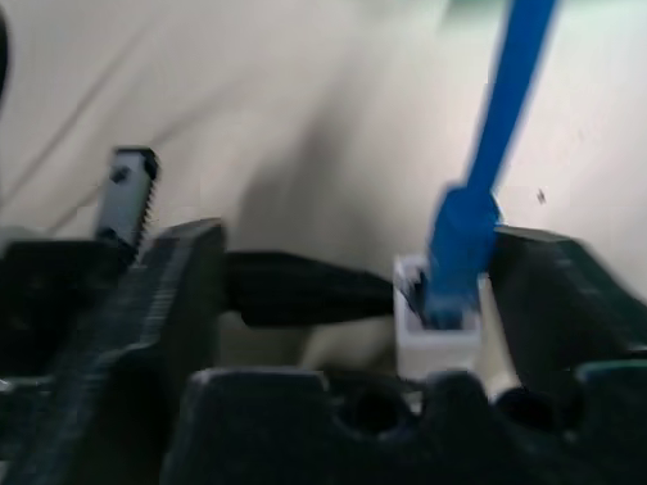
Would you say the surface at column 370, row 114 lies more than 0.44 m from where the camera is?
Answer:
No.
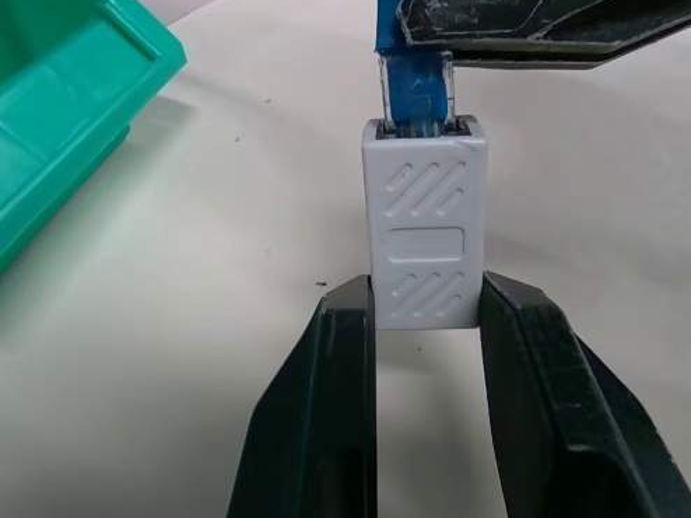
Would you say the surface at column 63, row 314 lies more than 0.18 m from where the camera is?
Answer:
No.
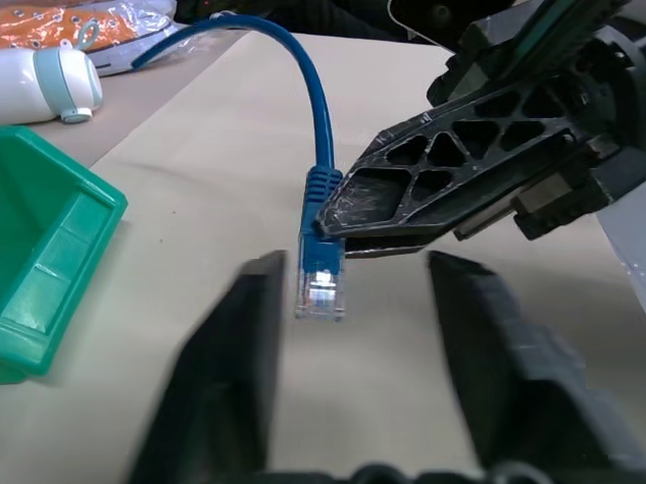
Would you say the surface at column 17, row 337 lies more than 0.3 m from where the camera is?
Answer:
No.
